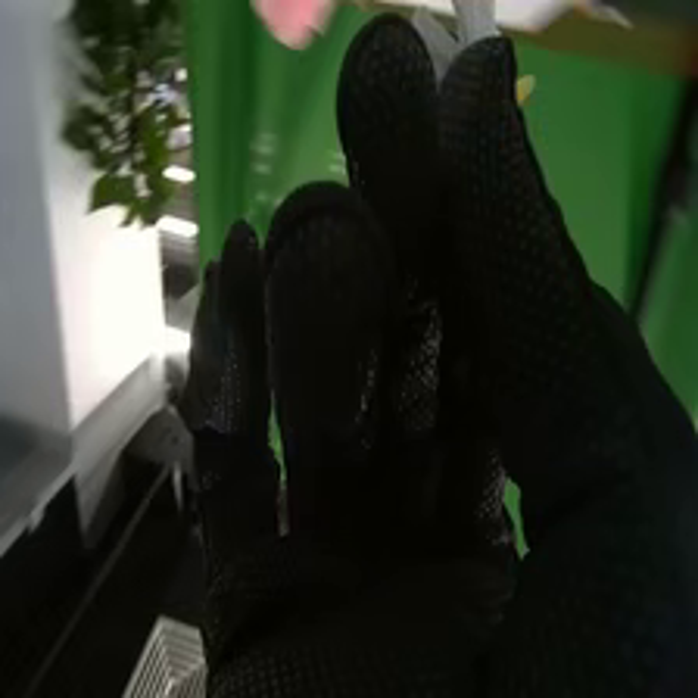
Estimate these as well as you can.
Q1. What's the camera-distance offset of the surface at (91, 110) beyond the surface at (191, 60)? Round it. Reply in plain English.
A1. Measured from the camera, the surface at (91, 110) sits behind the surface at (191, 60) by 132 cm.

Q2. Does the gap between the lens and the surface at (609, 257) exceed 200 cm?
A2. no

Q3. What is the depth value of the surface at (1, 225)? Round it. Reply in plain English.
A3. The distance from the camera to the surface at (1, 225) is 242 cm.

